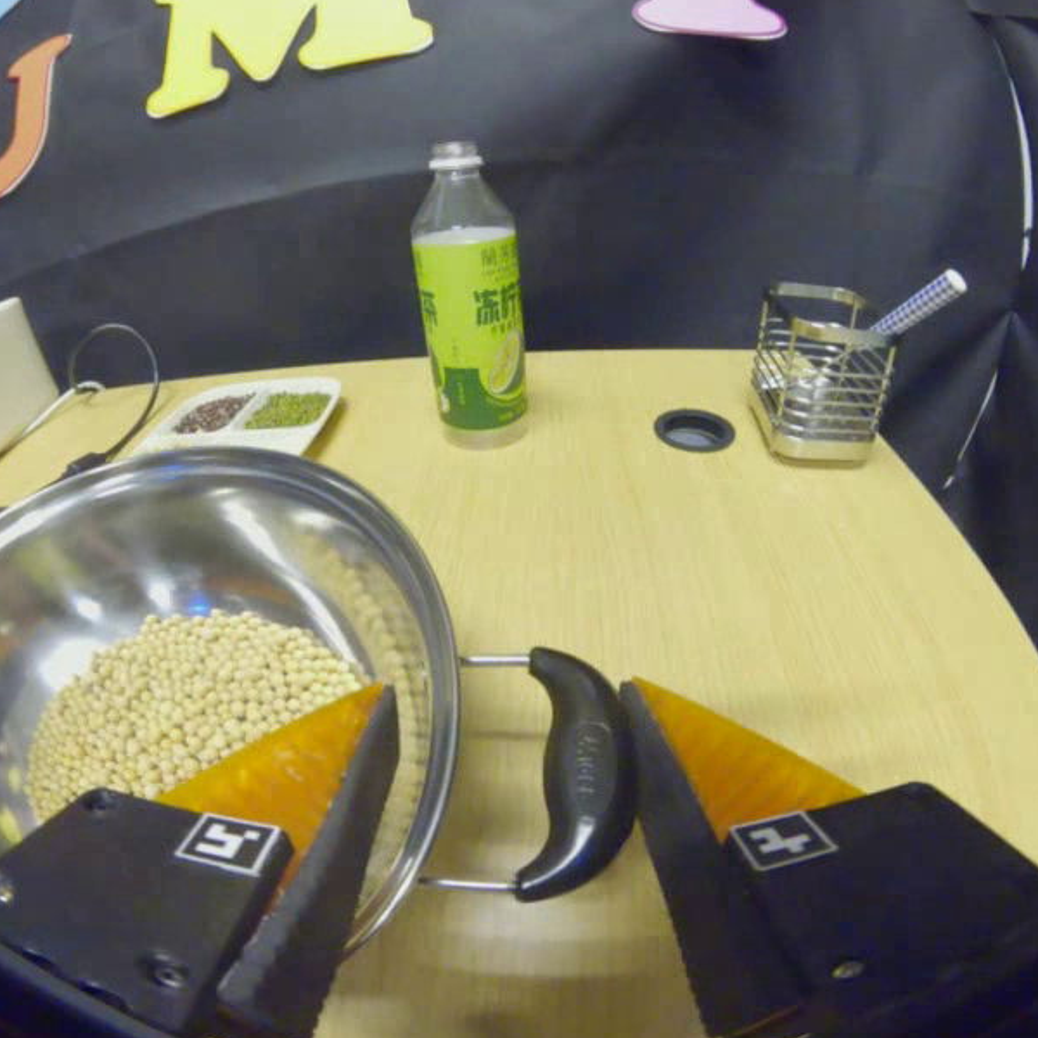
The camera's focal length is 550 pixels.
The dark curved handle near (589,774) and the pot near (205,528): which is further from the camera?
pot
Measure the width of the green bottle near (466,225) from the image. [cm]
5.9
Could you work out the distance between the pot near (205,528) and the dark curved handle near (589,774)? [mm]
198
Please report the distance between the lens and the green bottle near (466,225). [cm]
28.4
